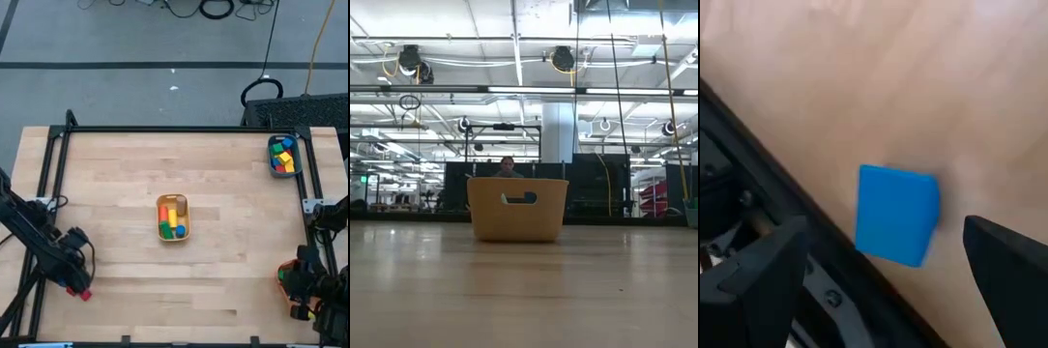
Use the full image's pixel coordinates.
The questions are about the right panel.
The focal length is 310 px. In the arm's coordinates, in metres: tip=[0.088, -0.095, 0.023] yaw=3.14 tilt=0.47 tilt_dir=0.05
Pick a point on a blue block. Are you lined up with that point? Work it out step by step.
Blue block: at (897, 212)
Where the gripper would land: (902, 208)
Gap right in the picture ≈ -0.002 m
Gap up in the picture ≈ -0.003 m
Picture right, in the arm's axes = (cos(yaw), sin(yaw)) = (cos(3.14), sin(3.14)) = (-1.000, 0.002)
Picture up, in the arm's axes = (-sin(yaw), cos(yaw)) = (-0.002, -1.000)
Move = gap right * picture right + gap up * picture up = -0.002 * (-1.000, 0.002) + (-0.003) * (-0.002, -1.000) = (0.002, 0.003) m
New position = tip + move = (0.088, -0.095) + (0.002, 0.003) = (0.090, -0.092) m
Length of the move = sqrt(0.002^2 + 0.003^2) = 0.004 m
Lined up (within 0.02 m)? 0.004 < 0.02, so yes
